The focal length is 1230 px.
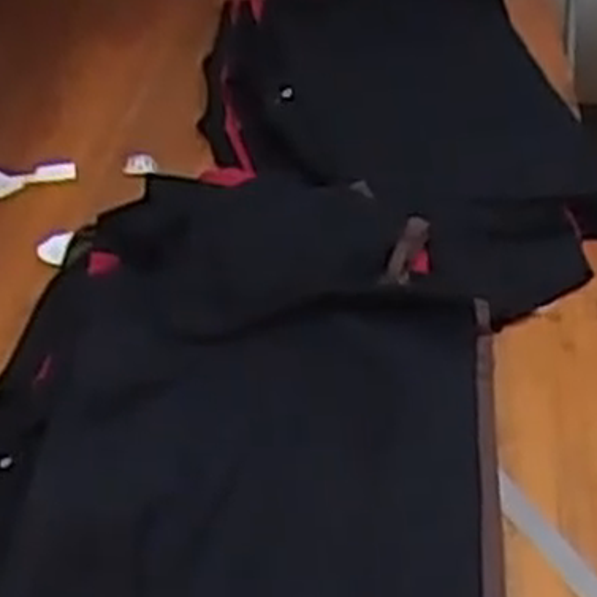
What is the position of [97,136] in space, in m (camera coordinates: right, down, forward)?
(-0.221, -0.178, 1.433)

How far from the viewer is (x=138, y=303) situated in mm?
1060

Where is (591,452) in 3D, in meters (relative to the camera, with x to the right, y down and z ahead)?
(0.245, 0.128, 1.007)

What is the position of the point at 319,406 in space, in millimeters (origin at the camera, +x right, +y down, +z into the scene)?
(17, 90, 1024)

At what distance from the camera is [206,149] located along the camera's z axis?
1.41 metres

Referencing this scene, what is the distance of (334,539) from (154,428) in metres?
0.17

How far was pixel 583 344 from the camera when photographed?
1116 millimetres

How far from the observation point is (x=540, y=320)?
1150 millimetres

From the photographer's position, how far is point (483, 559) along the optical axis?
93.1 centimetres

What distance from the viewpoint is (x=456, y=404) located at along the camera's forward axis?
3.400ft

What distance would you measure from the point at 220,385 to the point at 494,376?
0.772ft

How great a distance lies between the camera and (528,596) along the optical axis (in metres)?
0.90

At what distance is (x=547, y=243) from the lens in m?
1.25

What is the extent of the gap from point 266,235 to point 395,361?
17.5 cm

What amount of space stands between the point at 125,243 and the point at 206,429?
0.719 feet

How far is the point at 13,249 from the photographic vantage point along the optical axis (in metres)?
1.30
